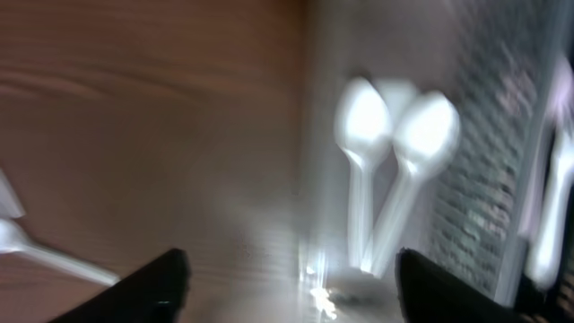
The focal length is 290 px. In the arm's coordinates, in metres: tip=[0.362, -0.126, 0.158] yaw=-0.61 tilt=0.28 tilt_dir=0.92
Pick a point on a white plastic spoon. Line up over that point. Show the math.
White plastic spoon: at (14, 240)
Spot straight below the gripper: (285, 167)
Error right in the picture ≈ -0.258 m
Error up in the picture ≈ -0.073 m
Picture right, in the arm's axes = (cos(yaw), sin(yaw)) = (cos(-0.61), sin(-0.61)) = (0.820, -0.573)
Picture up, in the arm's axes = (-sin(yaw), cos(yaw)) = (0.573, 0.820)
Move = error right × picture right + error up × picture up = -0.258 × (0.820, -0.573) + (-0.073) × (0.573, 0.820) = (-0.253, 0.088) m
Goal = tip + move = (0.362, -0.126) + (-0.253, 0.088) = (0.109, -0.038) m
Distance to move = √((-0.253)² + 0.088²) = 0.268 m
Lined up before the move (within 0.02 m)? 0.268 ≥ 0.02, so no
